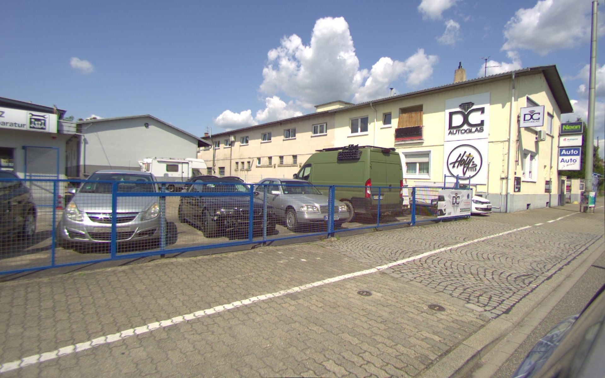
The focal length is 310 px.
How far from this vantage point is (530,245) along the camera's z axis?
25.0 ft

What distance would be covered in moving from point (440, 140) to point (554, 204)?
10.4 meters

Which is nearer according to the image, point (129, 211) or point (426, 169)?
point (129, 211)

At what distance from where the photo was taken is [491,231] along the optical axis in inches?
376

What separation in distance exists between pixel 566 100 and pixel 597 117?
16.8 feet

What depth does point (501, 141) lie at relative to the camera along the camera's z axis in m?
17.2

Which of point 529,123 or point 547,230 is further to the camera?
point 529,123

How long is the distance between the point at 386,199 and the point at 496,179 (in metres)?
10.5

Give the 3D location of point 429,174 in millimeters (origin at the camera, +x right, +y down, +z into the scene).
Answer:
(8578, -697, 20533)

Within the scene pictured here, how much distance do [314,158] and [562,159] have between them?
22052 mm

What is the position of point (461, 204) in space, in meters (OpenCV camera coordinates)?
(6.49, 0.75, 12.47)

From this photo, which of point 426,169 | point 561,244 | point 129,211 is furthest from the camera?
point 426,169

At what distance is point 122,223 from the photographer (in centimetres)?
541

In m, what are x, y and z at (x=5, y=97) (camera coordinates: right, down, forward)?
(-52.99, -15.24, 56.57)

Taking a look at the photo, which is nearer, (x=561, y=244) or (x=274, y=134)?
(x=561, y=244)

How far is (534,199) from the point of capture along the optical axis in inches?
745

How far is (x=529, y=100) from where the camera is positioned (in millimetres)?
17840

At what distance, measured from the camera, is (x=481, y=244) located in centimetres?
754

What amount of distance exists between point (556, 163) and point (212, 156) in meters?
38.1

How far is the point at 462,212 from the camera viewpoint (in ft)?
41.3

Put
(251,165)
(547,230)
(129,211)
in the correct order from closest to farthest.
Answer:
1. (129,211)
2. (547,230)
3. (251,165)

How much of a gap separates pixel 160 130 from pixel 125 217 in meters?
29.9

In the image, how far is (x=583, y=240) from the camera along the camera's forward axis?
8736 mm
